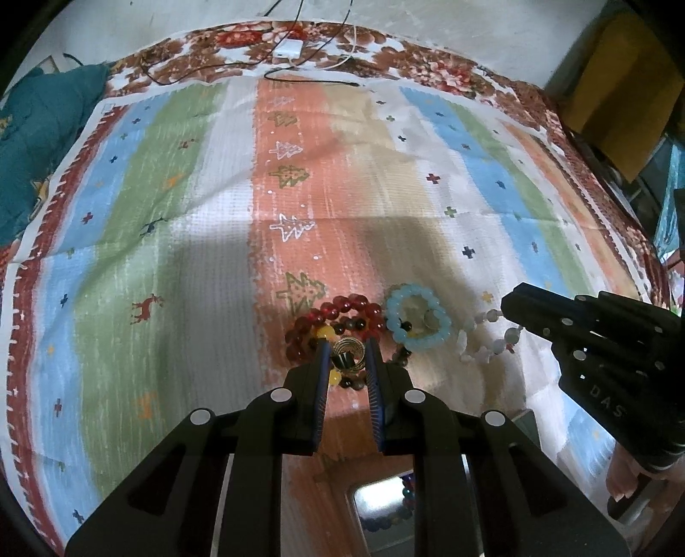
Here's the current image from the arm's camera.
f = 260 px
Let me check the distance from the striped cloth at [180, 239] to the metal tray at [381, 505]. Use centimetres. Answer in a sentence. It comes to 28.3 cm.
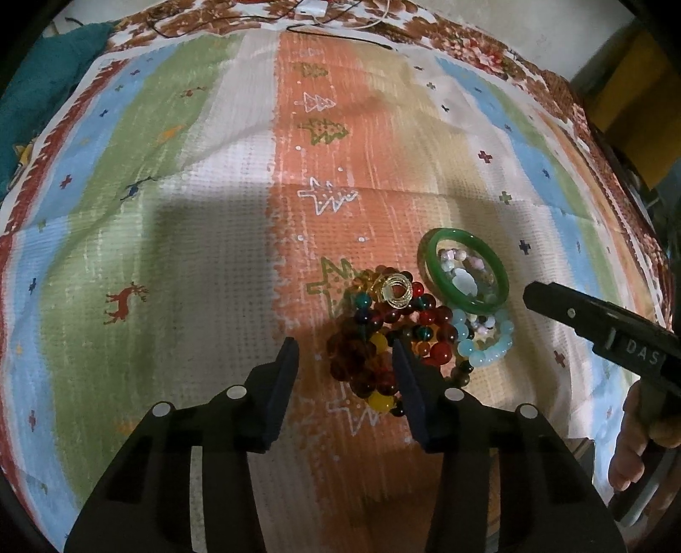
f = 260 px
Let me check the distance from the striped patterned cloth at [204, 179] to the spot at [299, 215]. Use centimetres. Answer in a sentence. It comes to 7.4 cm.
